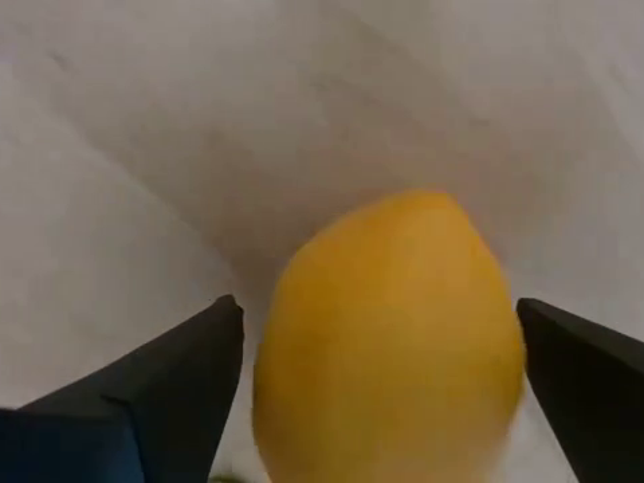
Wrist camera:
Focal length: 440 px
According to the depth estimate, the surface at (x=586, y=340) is 8.0 centimeters from the camera.
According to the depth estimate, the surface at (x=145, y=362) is 7.0 centimeters from the camera.
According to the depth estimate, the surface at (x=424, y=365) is 7.4 centimeters from the camera.
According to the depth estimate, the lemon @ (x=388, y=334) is 7.3 centimeters from the camera.
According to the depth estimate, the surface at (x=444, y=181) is 10.1 centimeters from the camera.
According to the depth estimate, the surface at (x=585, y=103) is 9.1 centimeters from the camera.
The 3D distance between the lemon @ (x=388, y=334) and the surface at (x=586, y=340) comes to 4.0 centimeters.
